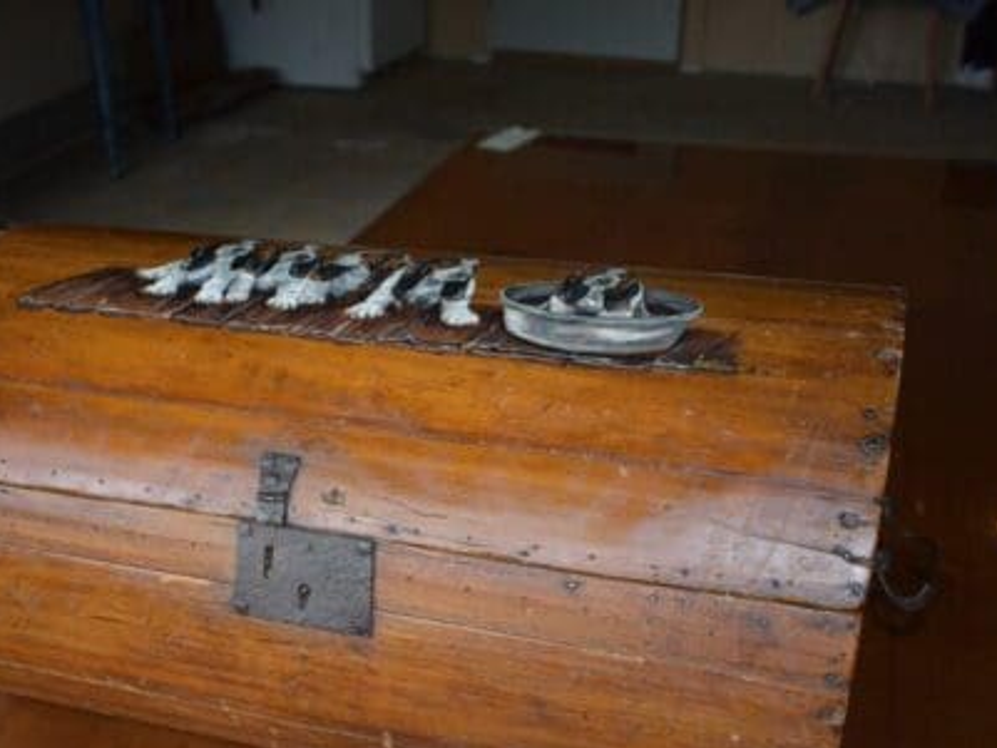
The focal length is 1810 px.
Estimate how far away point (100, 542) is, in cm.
136.0
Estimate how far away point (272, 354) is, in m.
1.366
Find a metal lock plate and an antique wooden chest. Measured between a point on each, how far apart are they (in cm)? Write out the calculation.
Metal lock plate: pixel (299, 562), depth ~ 130.7 cm
Antique wooden chest: pixel (399, 520), depth ~ 128.7 cm
Offset in the image plane ~ 7.8 cm
Depth offset = 130.7 - 128.7 = 2.0 cm
Distance = sqrt(offset in the image plane**2 + depth offset**2) = sqrt(7.8**2 + 2.0**2) = 8.1 cm
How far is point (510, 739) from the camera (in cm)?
130.3
